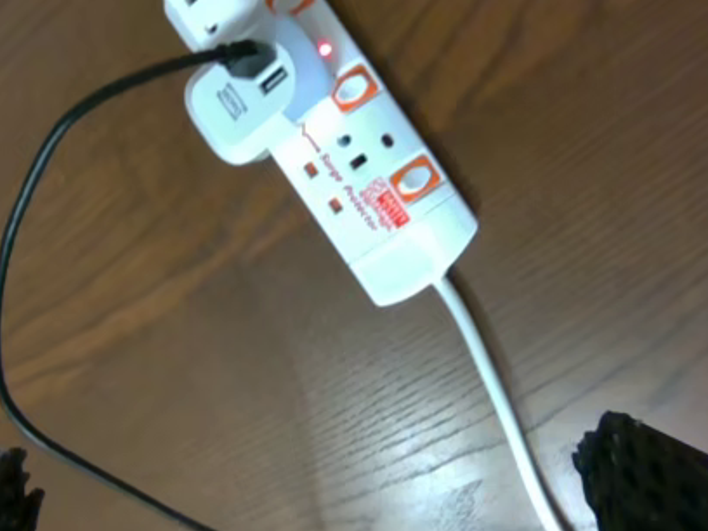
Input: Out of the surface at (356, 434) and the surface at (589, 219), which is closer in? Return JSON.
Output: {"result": "surface at (589, 219)"}
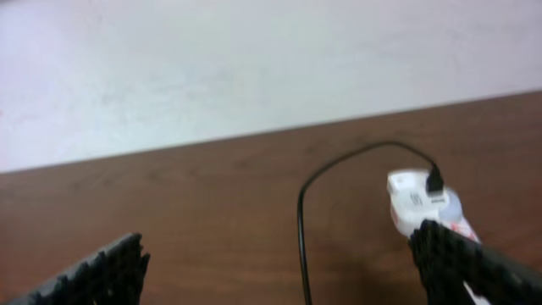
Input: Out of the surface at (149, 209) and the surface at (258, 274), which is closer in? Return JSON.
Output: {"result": "surface at (258, 274)"}
